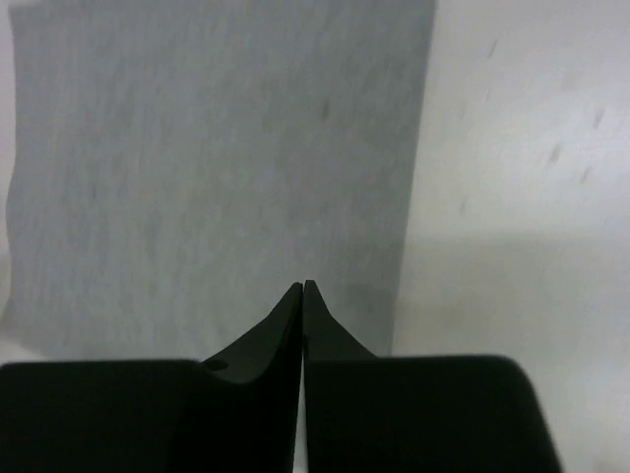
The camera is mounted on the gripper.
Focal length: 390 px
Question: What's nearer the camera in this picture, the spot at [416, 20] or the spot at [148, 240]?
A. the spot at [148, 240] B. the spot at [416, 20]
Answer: B. the spot at [416, 20]

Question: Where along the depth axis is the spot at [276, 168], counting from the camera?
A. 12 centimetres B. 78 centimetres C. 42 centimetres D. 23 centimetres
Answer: D. 23 centimetres

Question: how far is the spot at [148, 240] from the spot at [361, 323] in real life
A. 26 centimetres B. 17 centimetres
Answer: B. 17 centimetres

